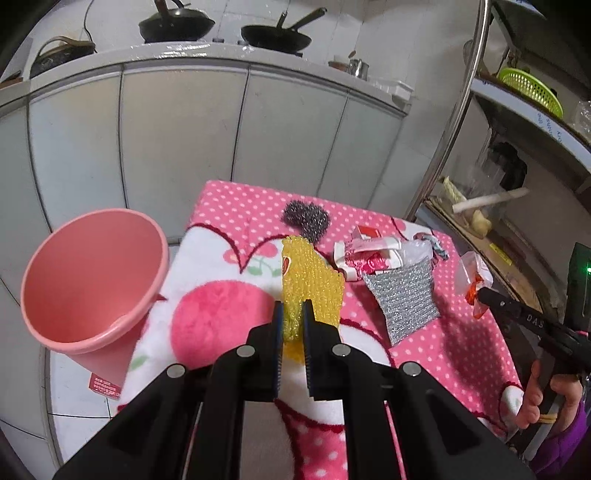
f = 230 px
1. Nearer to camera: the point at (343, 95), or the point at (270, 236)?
the point at (270, 236)
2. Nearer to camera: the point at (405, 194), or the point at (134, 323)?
the point at (134, 323)
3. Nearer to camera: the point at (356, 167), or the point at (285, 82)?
the point at (285, 82)
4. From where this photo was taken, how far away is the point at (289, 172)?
~34.0 inches
